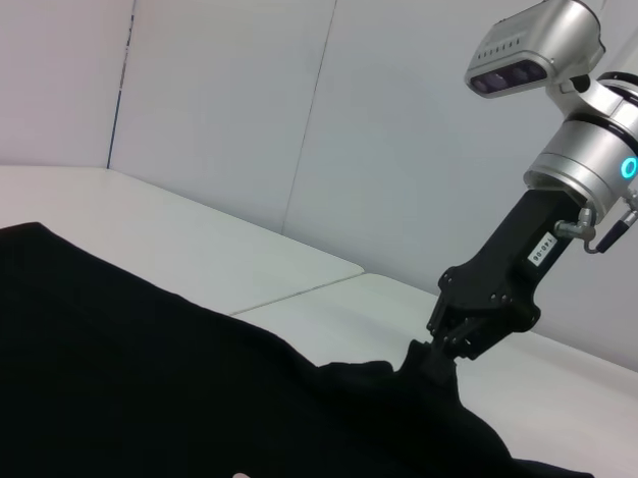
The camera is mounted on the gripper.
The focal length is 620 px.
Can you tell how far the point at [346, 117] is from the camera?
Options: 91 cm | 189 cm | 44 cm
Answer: 91 cm
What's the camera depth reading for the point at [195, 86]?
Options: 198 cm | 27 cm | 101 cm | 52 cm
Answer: 101 cm
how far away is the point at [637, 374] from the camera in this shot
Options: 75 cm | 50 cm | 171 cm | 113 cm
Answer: 75 cm
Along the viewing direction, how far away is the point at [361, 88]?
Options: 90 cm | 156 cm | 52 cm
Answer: 90 cm
